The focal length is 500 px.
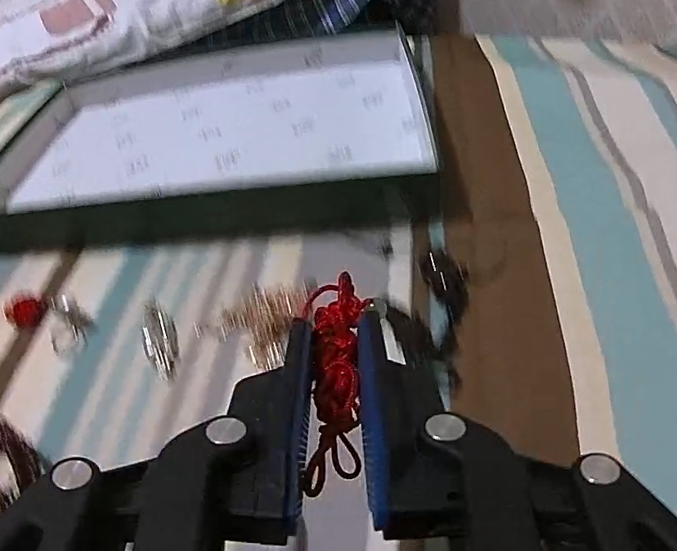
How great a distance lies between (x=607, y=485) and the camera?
0.061 metres

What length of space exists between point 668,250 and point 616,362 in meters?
0.082

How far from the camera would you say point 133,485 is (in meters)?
0.070

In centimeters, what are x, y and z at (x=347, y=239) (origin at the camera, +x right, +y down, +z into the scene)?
(0.4, -1.9, 26.3)

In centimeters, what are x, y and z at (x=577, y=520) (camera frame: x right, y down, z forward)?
(3.4, 3.6, 6.0)

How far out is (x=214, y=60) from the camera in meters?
0.403

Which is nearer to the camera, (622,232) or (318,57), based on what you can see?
(622,232)

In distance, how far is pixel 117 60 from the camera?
66.0cm

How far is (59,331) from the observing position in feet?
0.785

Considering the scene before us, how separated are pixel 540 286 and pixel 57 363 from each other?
24.0 cm

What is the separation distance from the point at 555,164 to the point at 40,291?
1.057 ft

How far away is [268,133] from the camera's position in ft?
1.137

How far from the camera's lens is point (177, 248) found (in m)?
0.274

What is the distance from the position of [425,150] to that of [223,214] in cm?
12.5

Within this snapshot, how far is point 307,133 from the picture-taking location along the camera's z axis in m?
0.340

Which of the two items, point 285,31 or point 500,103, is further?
point 285,31

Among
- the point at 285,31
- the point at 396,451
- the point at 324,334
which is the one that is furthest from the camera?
the point at 285,31
